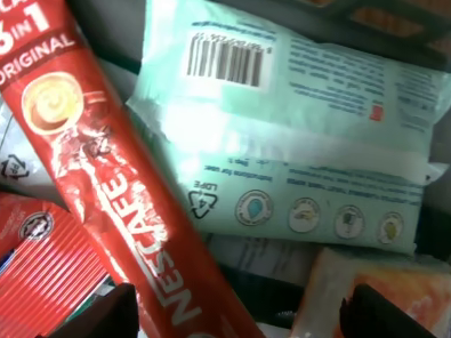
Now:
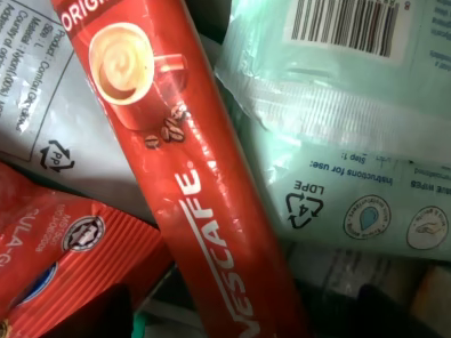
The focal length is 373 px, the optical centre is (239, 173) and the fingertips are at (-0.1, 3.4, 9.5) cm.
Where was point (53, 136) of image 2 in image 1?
[12, 151]
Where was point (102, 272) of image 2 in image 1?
[51, 257]
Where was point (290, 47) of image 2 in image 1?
[186, 81]
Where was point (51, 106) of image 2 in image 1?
[9, 129]
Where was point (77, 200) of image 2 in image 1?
[30, 200]
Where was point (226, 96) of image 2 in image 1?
[138, 120]
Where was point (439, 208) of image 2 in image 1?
[311, 199]
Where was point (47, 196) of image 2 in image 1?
[7, 198]
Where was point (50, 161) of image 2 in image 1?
[10, 171]
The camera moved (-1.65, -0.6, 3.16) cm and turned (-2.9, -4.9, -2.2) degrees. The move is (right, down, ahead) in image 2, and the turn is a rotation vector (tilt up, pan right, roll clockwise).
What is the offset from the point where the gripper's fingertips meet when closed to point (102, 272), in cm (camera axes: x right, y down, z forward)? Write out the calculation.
In image 1: (51, 257)
Lens distortion: small
Corrected for the turn = (51, 257) rotated by (2.9, 4.9, 2.2) degrees = (88, 228)
Parallax in y = 228 - 272 = -44 px
Pixels from centre = 228 - 173 = 55 px
Depth = (focal length · move down - pixels from centre · move ahead) / parallax = (373 · (-0.6) - 55 · 3.16) / (-44) = (-223.8 - 173.8) / (-44) = -397.6 / (-44) = 9.0 cm
Right of the camera = (x - centre x) · depth / focal length = (102 - 239) · 9.0 / 373 = -3.3 cm
Down from the camera = (y - centre y) · depth / focal length = (272 - 173) · 9.0 / 373 = 2.4 cm
From the fingertips = (right, down, depth) - fingertips = (-3.3, 2.4, 9.0) - (-0.1, 3.4, 9.5) = (-3.2, -1.0, -0.5) cm
Between the fingers? maybe
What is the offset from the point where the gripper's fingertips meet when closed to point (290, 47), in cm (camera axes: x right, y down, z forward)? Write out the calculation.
In image 1: (186, 81)
Lens distortion: small
Corrected for the turn = (186, 81) rotated by (2.9, 4.9, 2.2) degrees = (222, 60)
Parallax in x = 222 - 290 = -68 px
Pixels from centre = 222 - 239 = -17 px
Depth = (focal length · move right - pixels from centre · move ahead) / parallax = (373 · (-1.65) - (-17) · 3.16) / (-68) = (-615.45 - (-53.72)) / (-68) = -561.73 / (-68) = 8.3 cm
Right of the camera = (x - centre x) · depth / focal length = (290 - 239) · 8.3 / 373 = 1.1 cm
Down from the camera = (y - centre y) · depth / focal length = (47 - 173) · 8.3 / 373 = -2.8 cm
From the fingertips = (right, down, depth) - fingertips = (1.1, -2.8, 8.3) - (-0.1, 3.4, 9.5) = (1.2, -6.2, -1.2) cm
Between the fingers? no
